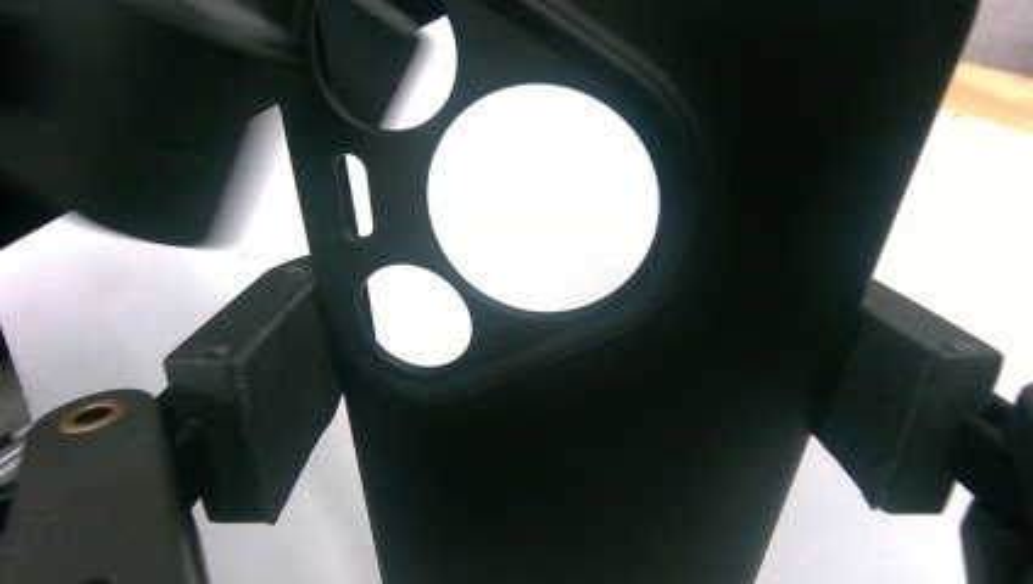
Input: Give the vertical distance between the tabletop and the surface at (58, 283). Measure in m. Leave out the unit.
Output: 0.000
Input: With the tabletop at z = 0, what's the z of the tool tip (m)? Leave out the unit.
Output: 0.125
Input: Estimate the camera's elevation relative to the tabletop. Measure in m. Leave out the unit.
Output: 0.217
